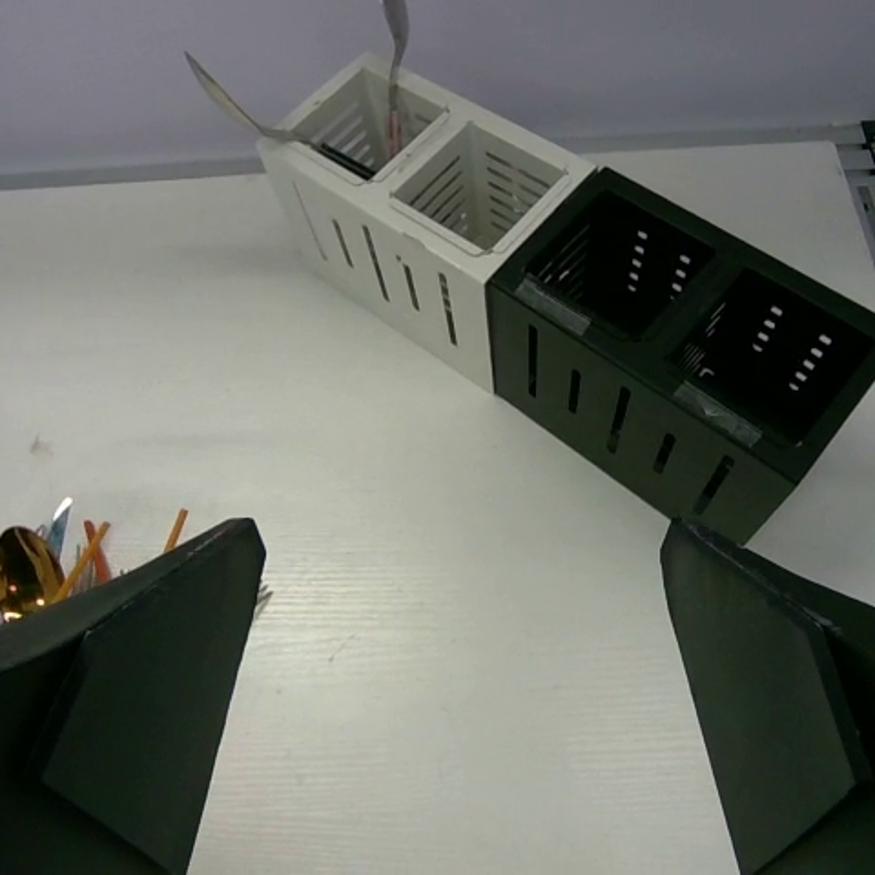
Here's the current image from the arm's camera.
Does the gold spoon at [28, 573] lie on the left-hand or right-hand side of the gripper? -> Left.
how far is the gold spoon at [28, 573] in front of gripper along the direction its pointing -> Approx. 12.9 cm.
